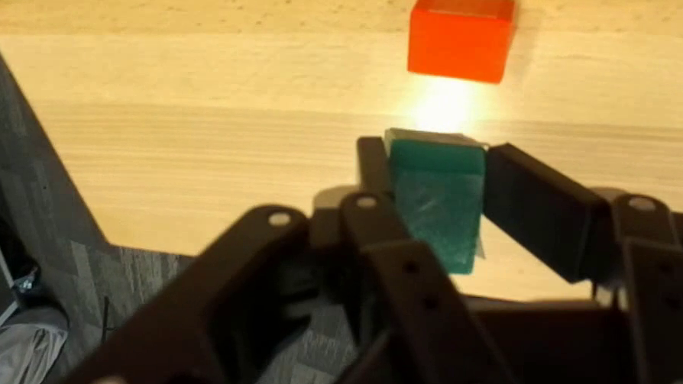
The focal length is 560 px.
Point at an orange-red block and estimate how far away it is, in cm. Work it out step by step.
Position in the image: (463, 24)
Endpoints: (409, 28), (510, 41)
Size in the image = √((510 − 409)² + (41 − 28)²) = 102 px
Real size ≈ 3.8 cm
Distance from the camera = focal length × real size ÷ size in the image = 560 × 3.8 ÷ 102 = 20.9 cm
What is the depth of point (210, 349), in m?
0.084
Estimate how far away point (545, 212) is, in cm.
13.5
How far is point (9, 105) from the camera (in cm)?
165.9
